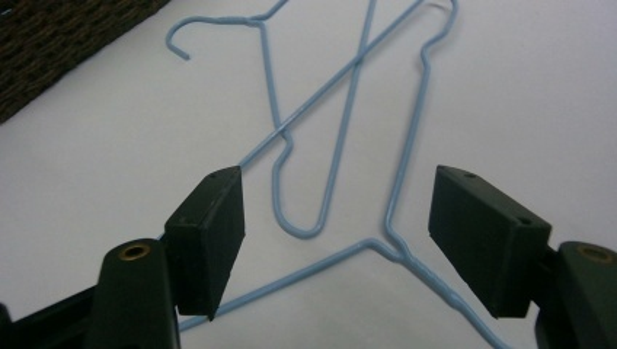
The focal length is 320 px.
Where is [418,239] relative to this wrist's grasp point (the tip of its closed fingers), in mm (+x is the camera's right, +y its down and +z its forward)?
(54, 30, 67)

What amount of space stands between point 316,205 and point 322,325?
0.226ft

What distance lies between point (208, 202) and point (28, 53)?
326 millimetres

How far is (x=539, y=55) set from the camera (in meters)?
0.227

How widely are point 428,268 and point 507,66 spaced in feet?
0.531

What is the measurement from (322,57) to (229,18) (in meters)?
0.117

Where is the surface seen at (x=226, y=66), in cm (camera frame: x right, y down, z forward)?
(-7.3, -9.6, 28.1)

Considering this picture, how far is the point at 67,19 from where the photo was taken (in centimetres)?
29.0

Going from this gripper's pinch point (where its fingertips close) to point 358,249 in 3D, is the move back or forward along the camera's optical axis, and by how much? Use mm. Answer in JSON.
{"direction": "forward", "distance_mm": 69}

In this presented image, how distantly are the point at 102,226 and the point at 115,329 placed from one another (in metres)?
0.209

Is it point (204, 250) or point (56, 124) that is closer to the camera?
point (204, 250)

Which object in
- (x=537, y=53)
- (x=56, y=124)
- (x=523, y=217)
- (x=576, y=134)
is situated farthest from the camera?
(x=56, y=124)

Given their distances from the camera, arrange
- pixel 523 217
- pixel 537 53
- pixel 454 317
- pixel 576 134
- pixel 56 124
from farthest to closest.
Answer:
pixel 56 124 > pixel 537 53 > pixel 576 134 > pixel 454 317 > pixel 523 217

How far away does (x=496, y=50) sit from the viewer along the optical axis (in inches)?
9.29

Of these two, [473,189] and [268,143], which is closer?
[473,189]

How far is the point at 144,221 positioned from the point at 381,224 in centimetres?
15.9

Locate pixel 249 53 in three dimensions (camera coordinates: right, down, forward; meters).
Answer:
(-0.052, -0.109, 0.284)

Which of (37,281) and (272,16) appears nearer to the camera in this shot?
(37,281)

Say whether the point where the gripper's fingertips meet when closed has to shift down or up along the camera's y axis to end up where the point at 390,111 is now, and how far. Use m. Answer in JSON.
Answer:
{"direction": "up", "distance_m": 0.052}

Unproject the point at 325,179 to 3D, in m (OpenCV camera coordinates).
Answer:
(0.011, 0.004, 0.209)

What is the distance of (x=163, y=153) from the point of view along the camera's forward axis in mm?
245

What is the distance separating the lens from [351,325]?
0.540 feet

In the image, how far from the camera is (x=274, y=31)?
29.3 centimetres

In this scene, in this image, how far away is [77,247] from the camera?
217 millimetres

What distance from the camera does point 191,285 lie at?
7.3 cm

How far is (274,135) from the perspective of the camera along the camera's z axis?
232 millimetres

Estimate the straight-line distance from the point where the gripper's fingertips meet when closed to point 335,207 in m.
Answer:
0.087
